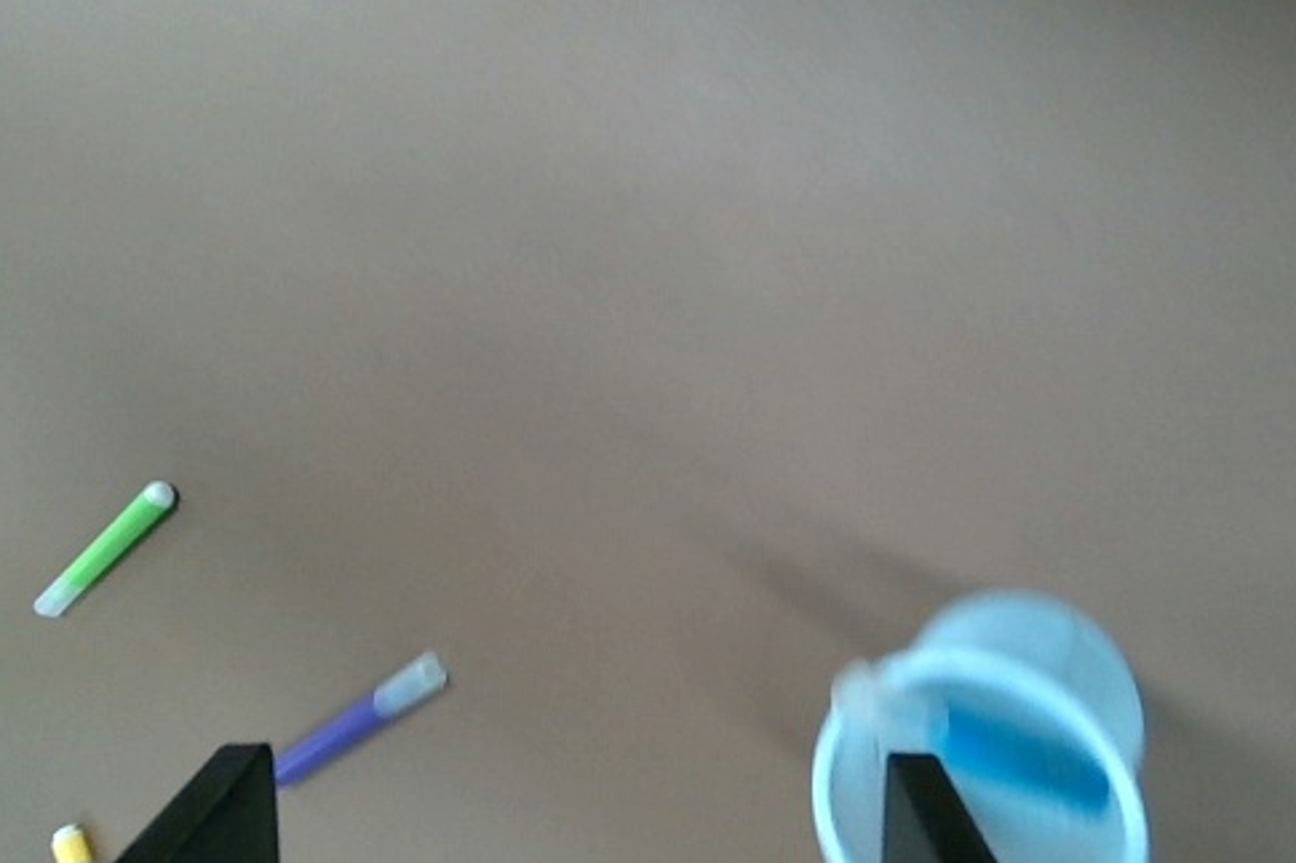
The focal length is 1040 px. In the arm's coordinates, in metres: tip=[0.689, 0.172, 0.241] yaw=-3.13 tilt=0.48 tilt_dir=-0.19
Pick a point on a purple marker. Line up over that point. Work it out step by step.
Purple marker: at (423, 677)
Going straight down, the gripper lands at: (921, 544)
Gap right in the image ≈ -0.228 m
Gap up in the image ≈ -0.074 m
Image right, in the arm's axes = (cos(yaw), sin(yaw)) = (cos(-3.13), sin(-3.13)) = (-1.000, -0.012)
Image up, in the arm's axes = (-sin(yaw), cos(yaw)) = (0.012, -1.000)
Move = gap right × image right + gap up × image up = -0.228 × (-1.000, -0.012) + (-0.074) × (0.012, -1.000) = (0.227, 0.077) m
Goal = tip + move = (0.689, 0.172) + (0.227, 0.077) = (0.916, 0.249) m
Distance to move = √(0.227² + 0.077²) = 0.240 m
Lined up before moving (within 0.02 m)? 0.240 ≥ 0.02, so no
